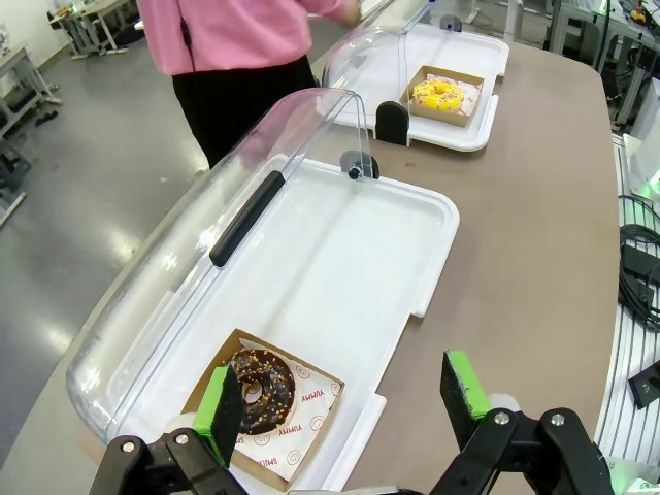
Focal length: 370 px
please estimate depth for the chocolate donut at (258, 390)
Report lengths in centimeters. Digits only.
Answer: 37.2
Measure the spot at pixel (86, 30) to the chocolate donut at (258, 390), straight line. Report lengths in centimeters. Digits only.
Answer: 523.1
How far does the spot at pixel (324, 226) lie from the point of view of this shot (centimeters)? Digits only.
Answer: 51.2
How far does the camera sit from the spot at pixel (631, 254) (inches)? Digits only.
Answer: 22.1
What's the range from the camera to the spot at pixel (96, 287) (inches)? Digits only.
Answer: 64.5
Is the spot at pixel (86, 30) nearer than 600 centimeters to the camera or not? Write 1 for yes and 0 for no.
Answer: 1
